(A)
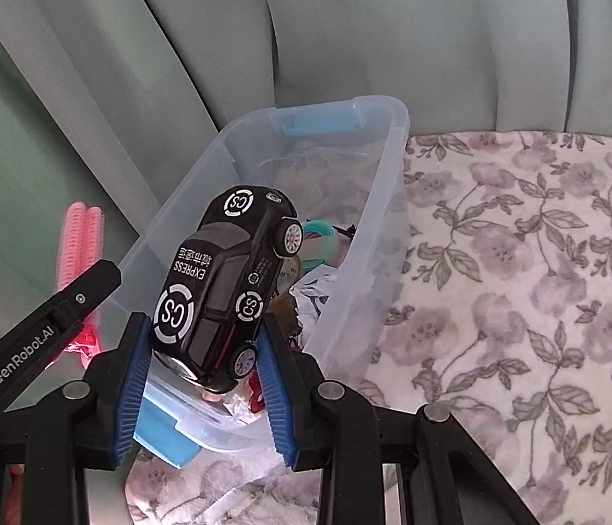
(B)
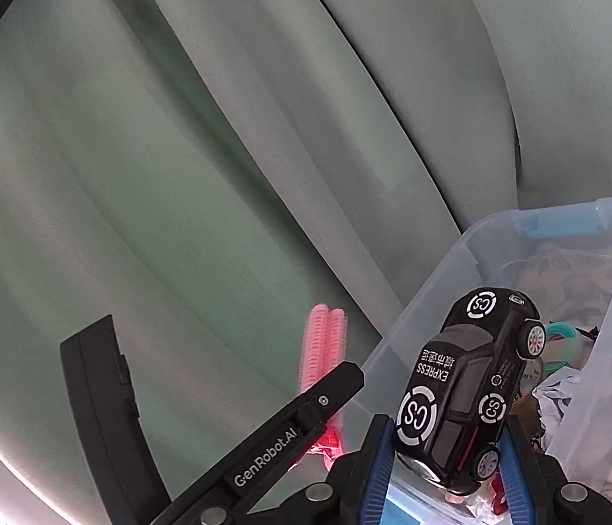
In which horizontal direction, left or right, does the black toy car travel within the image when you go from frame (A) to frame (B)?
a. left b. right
b. right
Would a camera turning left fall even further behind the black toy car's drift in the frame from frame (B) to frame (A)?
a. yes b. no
b. no
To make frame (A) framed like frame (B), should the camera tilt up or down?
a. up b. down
a. up
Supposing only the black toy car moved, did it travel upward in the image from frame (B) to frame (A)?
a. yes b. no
a. yes
